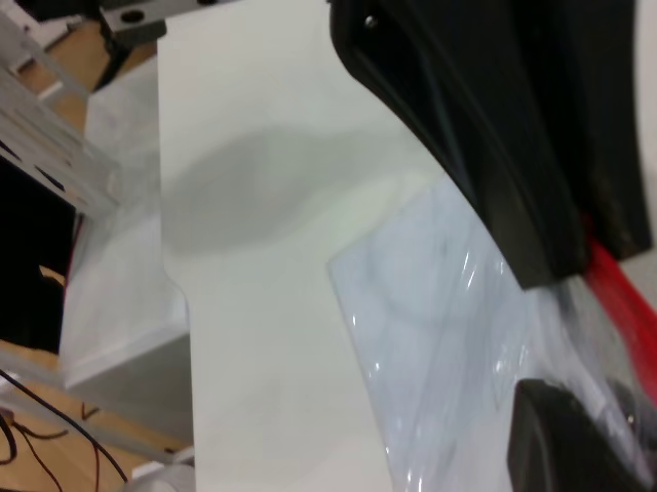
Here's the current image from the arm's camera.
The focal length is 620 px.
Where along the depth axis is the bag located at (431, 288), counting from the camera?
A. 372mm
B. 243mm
A. 372mm
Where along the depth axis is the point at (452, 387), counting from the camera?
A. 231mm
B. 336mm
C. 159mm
B. 336mm
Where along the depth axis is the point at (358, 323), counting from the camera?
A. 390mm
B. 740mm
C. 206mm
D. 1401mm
A. 390mm
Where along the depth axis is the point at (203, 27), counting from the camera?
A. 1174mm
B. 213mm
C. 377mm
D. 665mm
D. 665mm
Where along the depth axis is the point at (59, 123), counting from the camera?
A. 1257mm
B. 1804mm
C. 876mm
A. 1257mm
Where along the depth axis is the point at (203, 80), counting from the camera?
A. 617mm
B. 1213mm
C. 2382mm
A. 617mm
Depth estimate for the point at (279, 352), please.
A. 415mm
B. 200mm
A. 415mm
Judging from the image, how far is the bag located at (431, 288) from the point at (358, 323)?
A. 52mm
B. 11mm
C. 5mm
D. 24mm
A. 52mm
